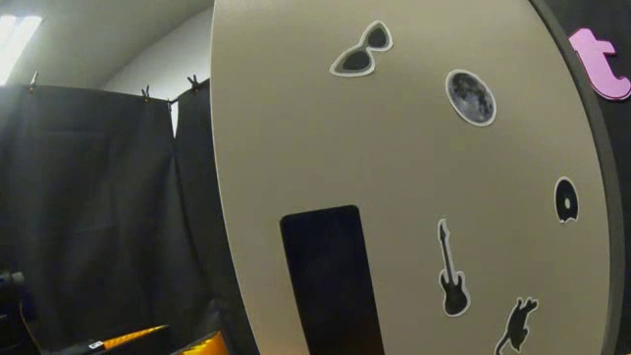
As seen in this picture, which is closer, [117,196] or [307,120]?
[307,120]

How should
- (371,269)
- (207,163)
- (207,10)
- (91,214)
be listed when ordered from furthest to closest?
(207,10) → (207,163) → (91,214) → (371,269)

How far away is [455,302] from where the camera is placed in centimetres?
13.0

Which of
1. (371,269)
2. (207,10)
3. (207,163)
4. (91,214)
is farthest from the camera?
(207,10)

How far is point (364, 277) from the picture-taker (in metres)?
0.119

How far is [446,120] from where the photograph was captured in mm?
145

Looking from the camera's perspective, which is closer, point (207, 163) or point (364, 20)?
point (364, 20)

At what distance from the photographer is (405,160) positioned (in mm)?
137

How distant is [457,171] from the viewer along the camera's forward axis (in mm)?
141

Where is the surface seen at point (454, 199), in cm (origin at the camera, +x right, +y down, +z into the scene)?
(6.6, 1.0, 13.8)

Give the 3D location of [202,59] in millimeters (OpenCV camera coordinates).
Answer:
(-303, -363, 743)

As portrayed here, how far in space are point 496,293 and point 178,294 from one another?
478 millimetres

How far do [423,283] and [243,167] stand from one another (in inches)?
3.89

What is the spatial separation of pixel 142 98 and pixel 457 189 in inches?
22.45

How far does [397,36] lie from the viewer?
0.499ft

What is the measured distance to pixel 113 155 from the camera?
1.353 feet

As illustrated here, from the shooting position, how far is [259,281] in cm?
11.9

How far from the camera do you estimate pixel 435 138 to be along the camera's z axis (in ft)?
0.465

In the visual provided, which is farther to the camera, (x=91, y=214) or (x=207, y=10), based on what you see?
(x=207, y=10)

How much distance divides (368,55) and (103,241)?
0.412 m

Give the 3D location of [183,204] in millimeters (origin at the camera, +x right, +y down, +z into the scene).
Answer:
(-251, 48, 555)

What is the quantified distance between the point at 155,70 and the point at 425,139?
882 millimetres

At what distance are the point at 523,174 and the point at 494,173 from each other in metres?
0.024
